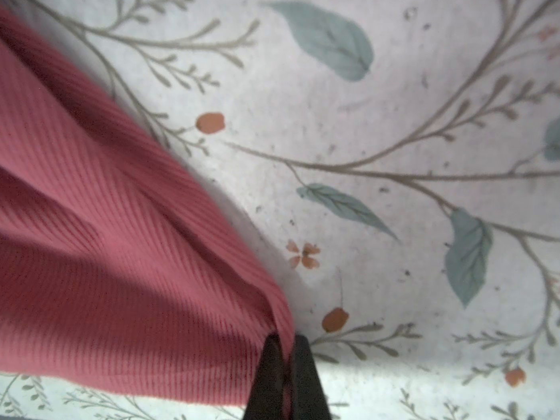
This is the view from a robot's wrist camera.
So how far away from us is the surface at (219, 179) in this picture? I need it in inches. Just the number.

3.1

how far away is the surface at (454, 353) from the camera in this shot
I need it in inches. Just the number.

3.5

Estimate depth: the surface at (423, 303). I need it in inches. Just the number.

3.2

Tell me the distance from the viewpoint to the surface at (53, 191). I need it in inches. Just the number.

3.1

